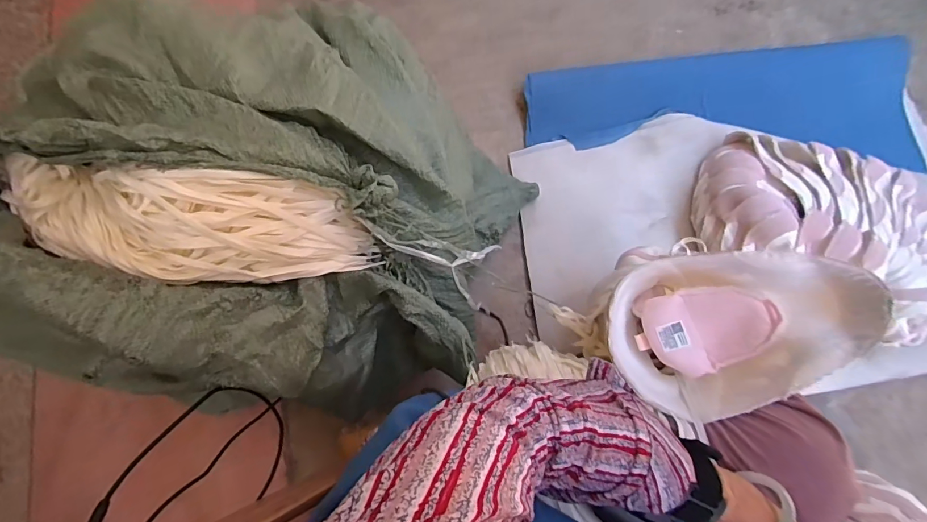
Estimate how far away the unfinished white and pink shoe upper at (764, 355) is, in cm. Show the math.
Endpoints: (608, 340), (890, 324)
Real span ≈ 25.0 cm
Span in the image = √((890 − 608)² + (340 − 324)²) = 282 px
Focal length ≈ 440 px
Distance from the camera = focal length × real span / span in the image = 440 × 25.0 / 282 = 39.0 cm
